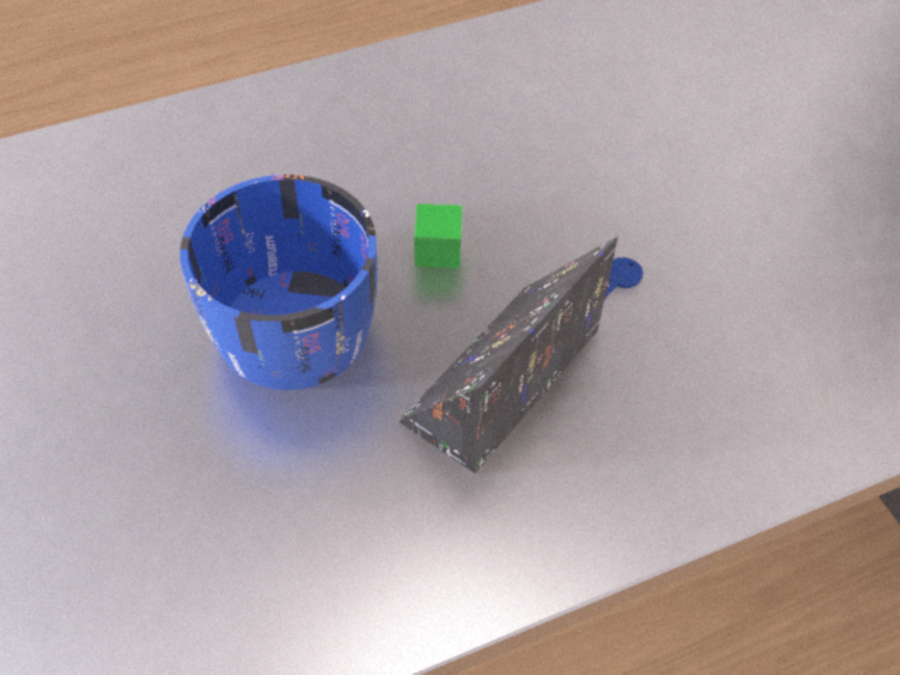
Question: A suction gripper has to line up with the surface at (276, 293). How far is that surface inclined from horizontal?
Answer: 0°

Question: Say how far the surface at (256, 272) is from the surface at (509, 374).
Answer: 0.233 m

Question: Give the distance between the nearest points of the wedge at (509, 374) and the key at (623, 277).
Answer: 0.015 m

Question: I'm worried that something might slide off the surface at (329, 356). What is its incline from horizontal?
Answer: 83°

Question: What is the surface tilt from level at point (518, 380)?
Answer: 90°

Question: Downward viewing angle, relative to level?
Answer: 54°

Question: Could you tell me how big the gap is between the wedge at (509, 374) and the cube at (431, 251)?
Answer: 0.049 m

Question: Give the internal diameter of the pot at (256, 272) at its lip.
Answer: 0.117 m

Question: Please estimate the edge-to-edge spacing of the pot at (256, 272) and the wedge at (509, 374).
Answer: 0.054 m

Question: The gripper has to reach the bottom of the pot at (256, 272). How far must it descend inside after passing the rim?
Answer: 0.087 m

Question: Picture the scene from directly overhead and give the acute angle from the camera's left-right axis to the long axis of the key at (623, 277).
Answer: 68°

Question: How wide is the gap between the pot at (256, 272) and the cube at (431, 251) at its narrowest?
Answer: 0.043 m

